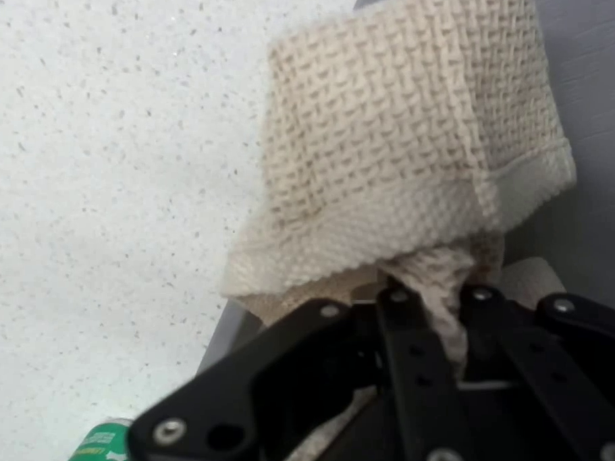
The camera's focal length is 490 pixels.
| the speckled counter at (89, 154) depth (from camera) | 25.2 cm |
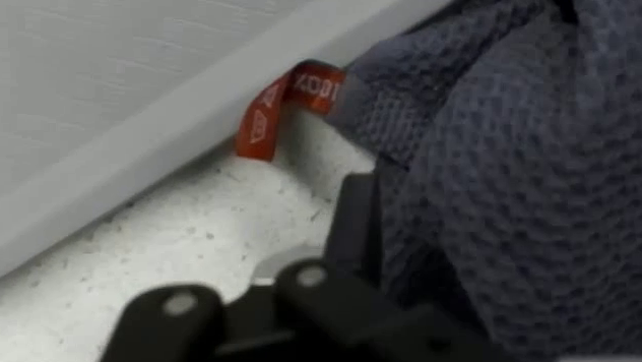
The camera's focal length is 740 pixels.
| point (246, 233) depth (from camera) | 25.7 cm |
